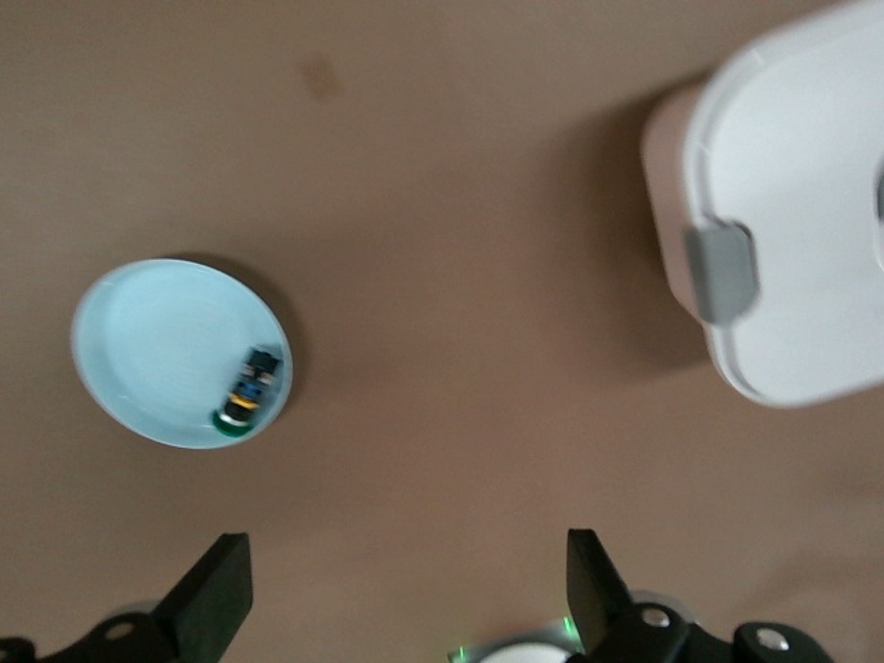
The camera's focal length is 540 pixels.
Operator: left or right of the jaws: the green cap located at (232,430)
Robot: left
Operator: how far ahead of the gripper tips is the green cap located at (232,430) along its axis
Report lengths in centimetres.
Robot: ~32.1 cm
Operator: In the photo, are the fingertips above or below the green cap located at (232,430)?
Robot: below
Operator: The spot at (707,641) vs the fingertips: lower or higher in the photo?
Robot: lower
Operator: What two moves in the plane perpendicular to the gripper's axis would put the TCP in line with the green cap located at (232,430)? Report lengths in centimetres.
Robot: left 18.6 cm; down 5.1 cm
